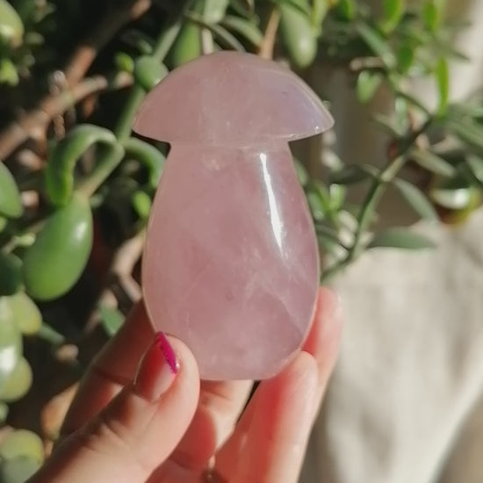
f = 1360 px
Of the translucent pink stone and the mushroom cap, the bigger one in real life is the translucent pink stone.
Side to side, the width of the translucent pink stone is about four centimetres.
